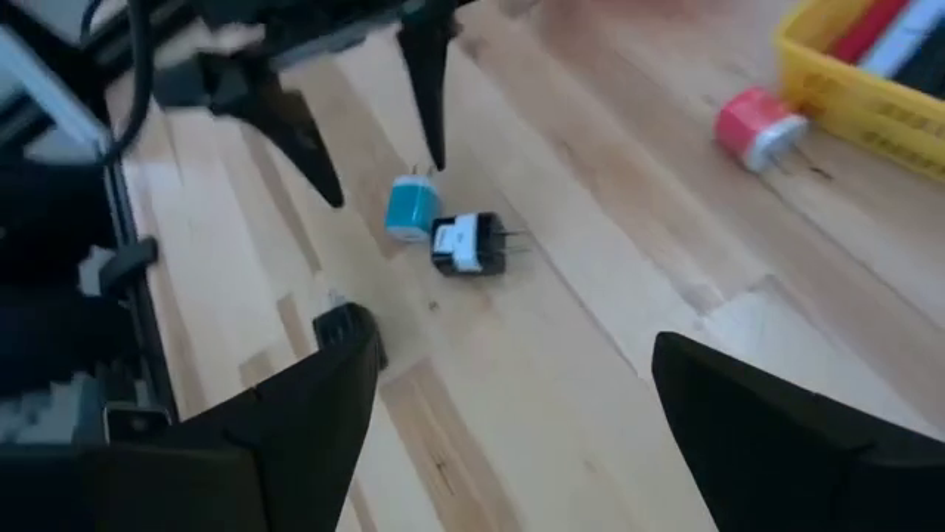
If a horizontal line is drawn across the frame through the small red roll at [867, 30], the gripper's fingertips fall below it.
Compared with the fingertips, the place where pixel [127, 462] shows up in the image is lower.
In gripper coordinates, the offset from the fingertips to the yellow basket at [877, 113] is 183 mm right, 46 mm up and 143 mm forward.
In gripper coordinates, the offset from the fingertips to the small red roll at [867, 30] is 190 mm right, 84 mm up and 174 mm forward.
